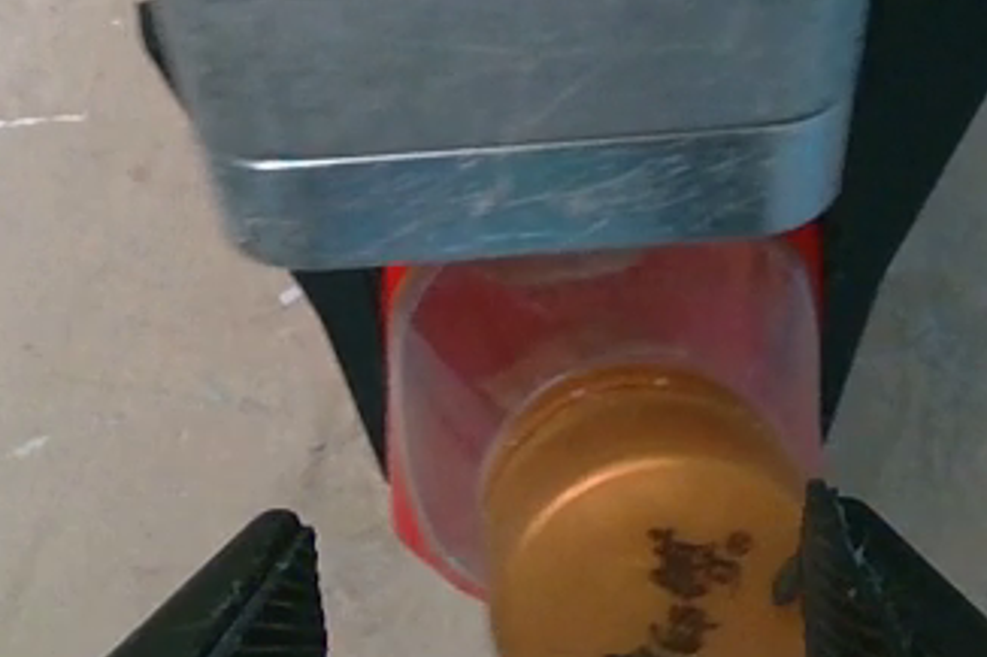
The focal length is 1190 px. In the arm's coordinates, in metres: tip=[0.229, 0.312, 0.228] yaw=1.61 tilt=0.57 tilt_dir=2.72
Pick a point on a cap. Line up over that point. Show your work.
Cap: pixel (643, 501)
Where the gripper would land: (557, 566)
Gap right in the image: about 0.006 m
Gap up in the image: about 0.006 m
Image right, in the arm's axes = (cos(yaw), sin(yaw)) = (cos(1.61), sin(1.61)) = (-0.039, 0.999)
Image up, in the arm's axes = (-sin(yaw), cos(yaw)) = (-0.999, -0.039)
Move = gap right * image right + gap up * image up = 0.006 * (-0.039, 0.999) + 0.006 * (-0.999, -0.039) = (-0.006, 0.006) m
New position = tip + move = (0.229, 0.312) + (-0.006, 0.006) = (0.223, 0.318) m
Distance to move = sqrt((-0.006)^2 + 0.006^2) = 0.008 m
Already lined up (within 0.02 m)? 0.008 < 0.02, so yes
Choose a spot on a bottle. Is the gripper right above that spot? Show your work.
Bottle: pixel (604, 413)
Where the gripper would land: (557, 566)
Gap right in the image: about 0.005 m
Gap up in the image: about 0.011 m
Image right, in the arm's axes = (cos(yaw), sin(yaw)) = (cos(1.61), sin(1.61)) = (-0.039, 0.999)
Image up, in the arm's axes = (-sin(yaw), cos(yaw)) = (-0.999, -0.039)
Move = gap right * image right + gap up * image up = 0.005 * (-0.039, 0.999) + 0.011 * (-0.999, -0.039) = (-0.011, 0.005) m
New position = tip + move = (0.229, 0.312) + (-0.011, 0.005) = (0.218, 0.317) m
Distance to move = sqrt((-0.011)^2 + 0.005^2) = 0.012 m
Lined up (within 0.02 m)? 0.012 < 0.02, so yes
